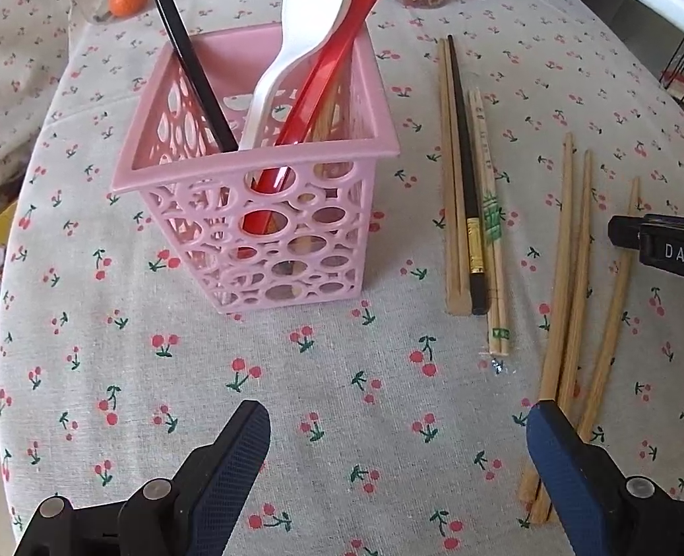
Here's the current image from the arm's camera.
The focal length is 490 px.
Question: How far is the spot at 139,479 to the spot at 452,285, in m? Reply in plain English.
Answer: approx 0.175 metres

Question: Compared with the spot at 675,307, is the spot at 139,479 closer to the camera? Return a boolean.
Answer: true

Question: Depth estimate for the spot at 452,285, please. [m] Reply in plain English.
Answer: I'd estimate 0.191 metres.

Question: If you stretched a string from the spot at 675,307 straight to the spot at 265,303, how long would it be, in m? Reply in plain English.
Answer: Roughly 0.239 metres in a straight line.

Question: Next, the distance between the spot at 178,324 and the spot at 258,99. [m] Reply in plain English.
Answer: I'd say 0.110 metres.

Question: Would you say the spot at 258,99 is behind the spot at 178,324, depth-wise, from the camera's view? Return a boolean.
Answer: false

